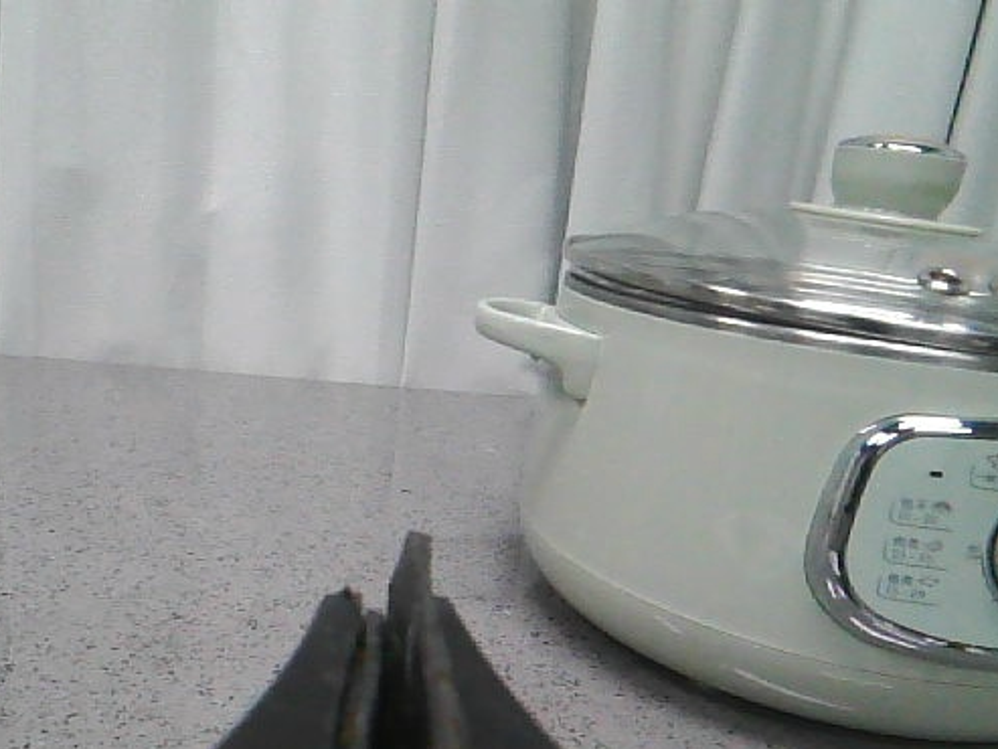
the knob measured width (centimetres): 3
camera depth of the knob (centimetres): 37
